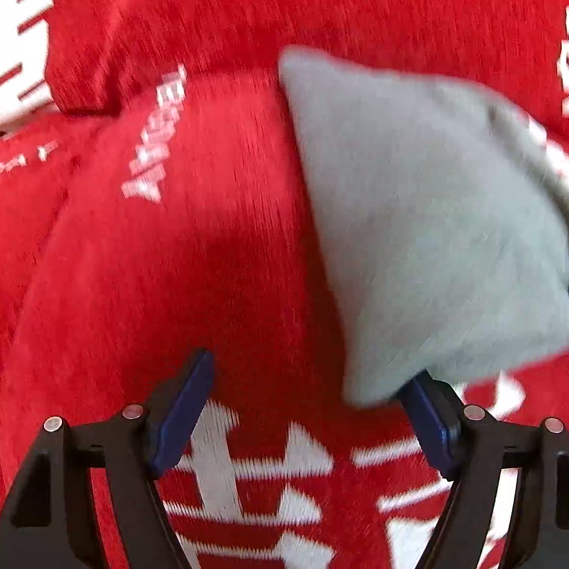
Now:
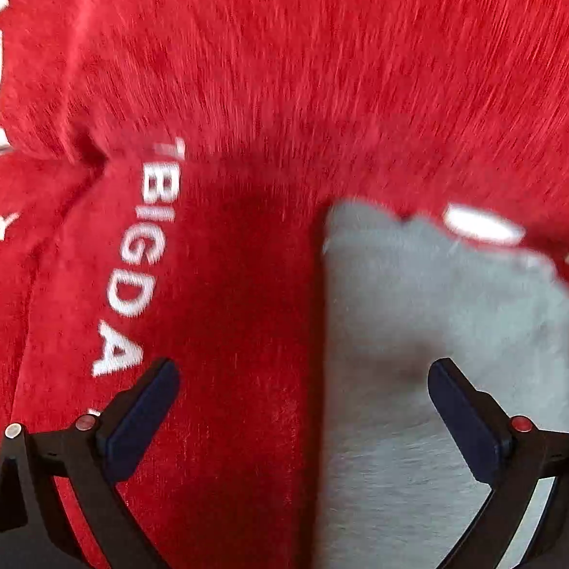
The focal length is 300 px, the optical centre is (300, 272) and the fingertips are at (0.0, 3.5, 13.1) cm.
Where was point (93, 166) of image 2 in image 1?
[113, 110]
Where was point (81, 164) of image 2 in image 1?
[104, 107]
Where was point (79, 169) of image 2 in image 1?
[100, 116]
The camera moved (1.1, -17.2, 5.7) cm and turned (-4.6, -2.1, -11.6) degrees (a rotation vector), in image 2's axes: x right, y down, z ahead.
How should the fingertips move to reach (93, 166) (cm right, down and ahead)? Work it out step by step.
In image 1: (113, 110)
Lens distortion: too large to triangulate
Depth ≈ 21.2 cm
Right of the camera ≈ -18.9 cm
Down from the camera ≈ -9.7 cm
Offset = (right, down, depth) - fingertips = (-18.9, -9.7, 21.2) - (0.0, 3.5, 13.1) = (-18.9, -13.2, 8.1) cm
Is that point where the fingertips would close? no
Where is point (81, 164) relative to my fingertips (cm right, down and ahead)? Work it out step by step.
In image 1: (104, 107)
Lens distortion: too large to triangulate
Depth ≈ 20.2 cm
Right of the camera ≈ -19.7 cm
Down from the camera ≈ -9.7 cm
Offset = (right, down, depth) - fingertips = (-19.7, -9.7, 20.2) - (0.0, 3.5, 13.1) = (-19.7, -13.2, 7.1) cm
Is that point where the fingertips would close? no
